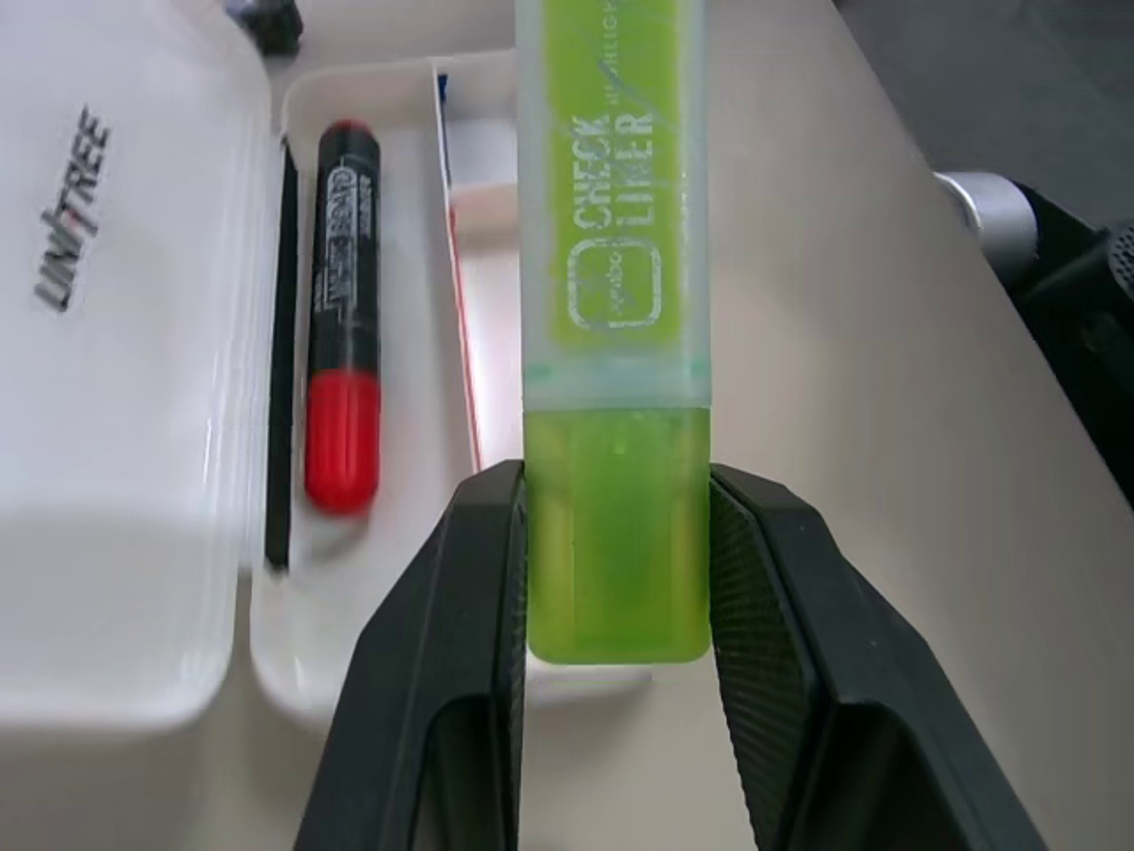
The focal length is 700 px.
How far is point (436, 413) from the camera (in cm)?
17.7
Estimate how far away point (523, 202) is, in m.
0.095
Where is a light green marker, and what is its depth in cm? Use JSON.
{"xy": [613, 353], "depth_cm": 9.1}
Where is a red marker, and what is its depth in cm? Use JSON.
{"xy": [342, 320], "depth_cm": 16.8}
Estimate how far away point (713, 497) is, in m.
0.091
